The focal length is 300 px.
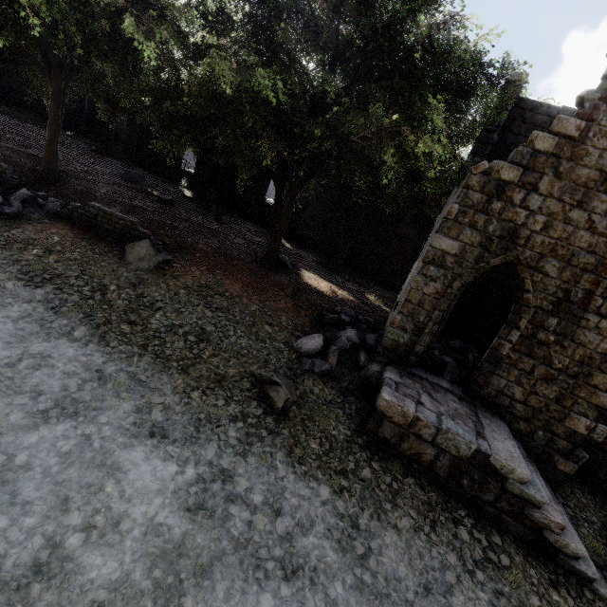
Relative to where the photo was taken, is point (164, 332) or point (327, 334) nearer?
point (164, 332)

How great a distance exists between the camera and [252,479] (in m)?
5.81

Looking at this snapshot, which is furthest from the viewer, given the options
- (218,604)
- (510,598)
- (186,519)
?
(510,598)

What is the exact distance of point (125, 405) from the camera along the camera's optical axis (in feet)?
20.1

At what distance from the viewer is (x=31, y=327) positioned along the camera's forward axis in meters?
6.82

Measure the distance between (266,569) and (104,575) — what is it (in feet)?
7.47

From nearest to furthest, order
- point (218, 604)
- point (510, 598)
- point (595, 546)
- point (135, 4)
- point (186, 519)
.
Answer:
point (218, 604)
point (186, 519)
point (510, 598)
point (595, 546)
point (135, 4)

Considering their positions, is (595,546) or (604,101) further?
(595,546)

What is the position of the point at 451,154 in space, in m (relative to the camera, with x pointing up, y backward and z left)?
(4.33, -8.80, -4.30)

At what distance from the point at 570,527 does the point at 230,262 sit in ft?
40.8

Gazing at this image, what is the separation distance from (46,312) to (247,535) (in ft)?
22.1

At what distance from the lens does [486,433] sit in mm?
7406

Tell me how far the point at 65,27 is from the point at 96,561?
1360cm

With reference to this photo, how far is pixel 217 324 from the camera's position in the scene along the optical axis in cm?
901

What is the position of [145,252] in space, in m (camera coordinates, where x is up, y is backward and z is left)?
(1.69, -10.12, 5.26)

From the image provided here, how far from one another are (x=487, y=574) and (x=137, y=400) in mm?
7777

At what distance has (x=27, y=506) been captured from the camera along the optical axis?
4387mm

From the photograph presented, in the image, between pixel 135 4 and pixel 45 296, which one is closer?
pixel 45 296

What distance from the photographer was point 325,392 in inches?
330

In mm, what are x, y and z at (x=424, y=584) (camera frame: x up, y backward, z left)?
(-5016, -5414, -2157)

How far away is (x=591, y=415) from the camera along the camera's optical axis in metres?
7.92

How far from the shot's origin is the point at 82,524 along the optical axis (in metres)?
4.44

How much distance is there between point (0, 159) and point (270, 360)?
485 inches
